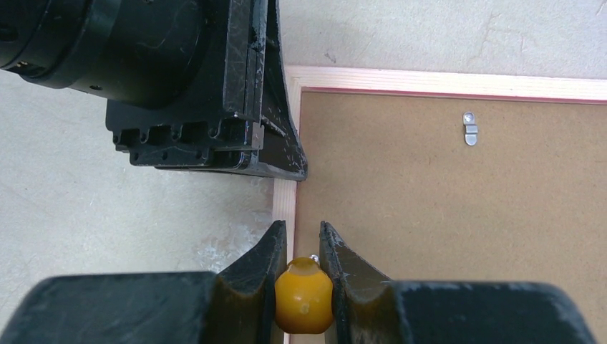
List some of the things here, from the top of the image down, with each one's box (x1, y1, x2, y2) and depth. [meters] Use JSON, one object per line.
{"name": "wooden picture frame", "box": [273, 66, 607, 261], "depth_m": 0.206}
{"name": "silver metal clip", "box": [463, 112, 478, 146], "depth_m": 0.207}

